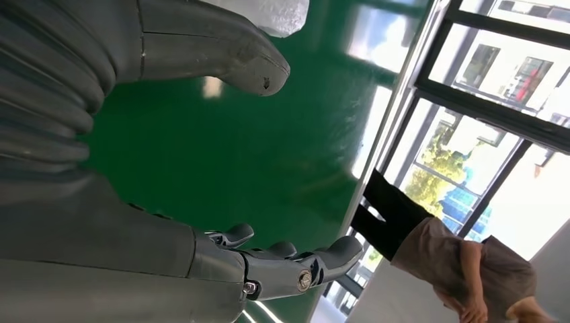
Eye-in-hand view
The camera is separated from pixel (525, 297) by 43.6 inches.
Pixel (481, 293) has a depth from the camera of 43.3 inches.
The distance separating pixel (525, 297) and pixel (481, 293) is roughly 6.9 inches.
